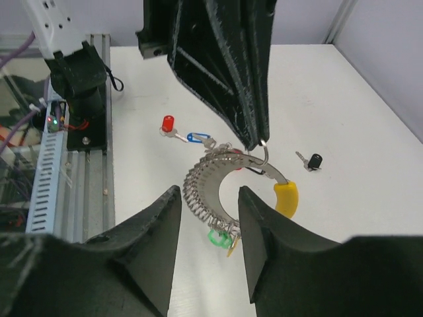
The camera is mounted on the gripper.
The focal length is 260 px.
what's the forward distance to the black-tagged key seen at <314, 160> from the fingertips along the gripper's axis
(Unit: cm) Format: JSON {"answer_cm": 25.3}
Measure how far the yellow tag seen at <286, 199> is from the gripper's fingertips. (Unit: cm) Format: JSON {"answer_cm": 8.0}
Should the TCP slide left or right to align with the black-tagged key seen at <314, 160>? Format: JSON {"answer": "right"}
